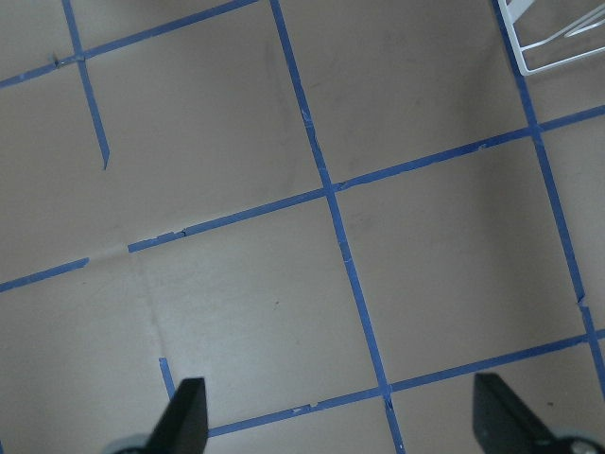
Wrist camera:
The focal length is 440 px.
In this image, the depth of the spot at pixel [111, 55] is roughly 0.518 m.
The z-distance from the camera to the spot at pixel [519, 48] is 0.479 m.
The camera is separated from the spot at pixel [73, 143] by 0.525 m.
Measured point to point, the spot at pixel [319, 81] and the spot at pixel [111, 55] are 0.249 m apart.
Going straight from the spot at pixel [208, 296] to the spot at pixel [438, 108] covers 0.342 m.
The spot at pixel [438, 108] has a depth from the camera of 0.495 m.
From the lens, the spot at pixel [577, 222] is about 0.488 m away.
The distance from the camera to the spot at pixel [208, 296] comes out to 0.519 m.
